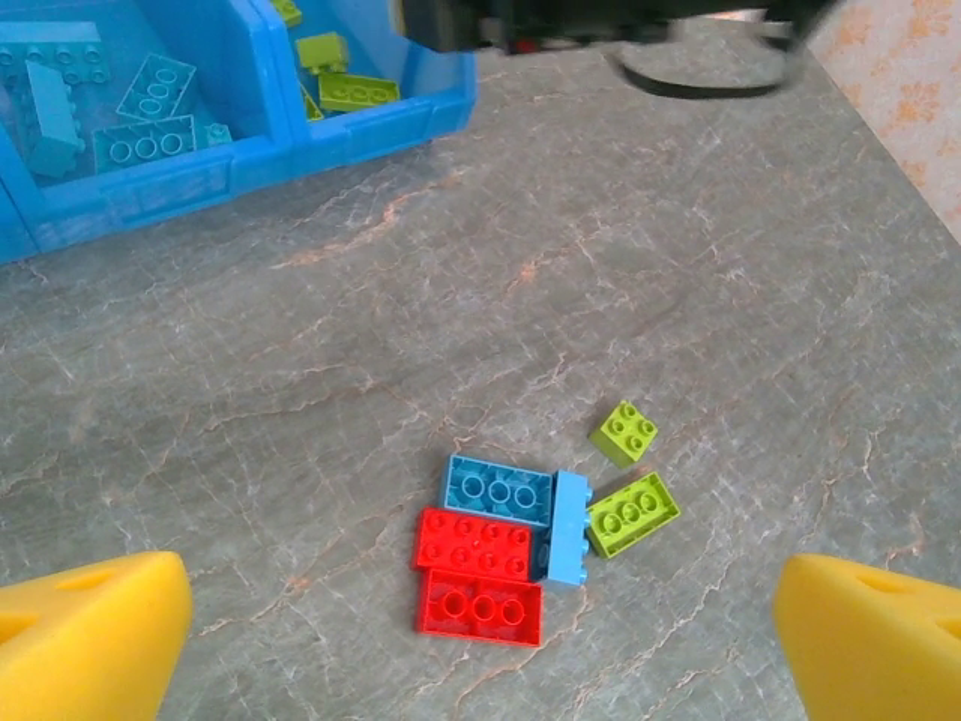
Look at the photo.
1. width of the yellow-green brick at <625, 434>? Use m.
About 0.037 m.
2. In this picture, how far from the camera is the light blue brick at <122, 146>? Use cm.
About 36.6 cm.
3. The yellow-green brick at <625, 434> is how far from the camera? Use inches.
About 15.4 in.
